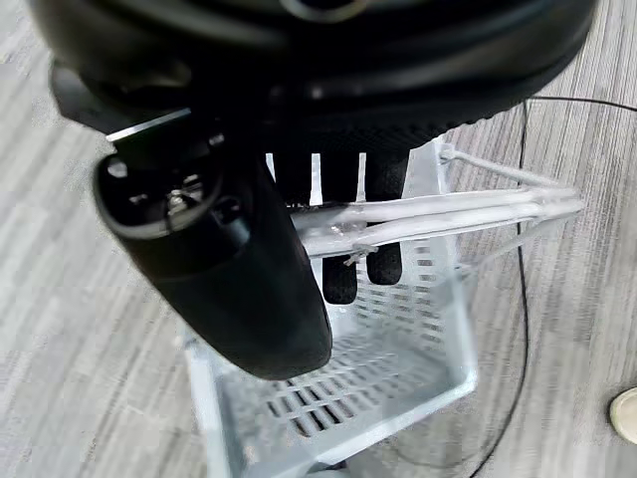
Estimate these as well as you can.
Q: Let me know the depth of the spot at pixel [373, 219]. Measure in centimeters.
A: 9.3 centimeters
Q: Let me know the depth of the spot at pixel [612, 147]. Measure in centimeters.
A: 75.0 centimeters
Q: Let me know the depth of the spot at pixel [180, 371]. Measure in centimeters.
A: 58.3 centimeters
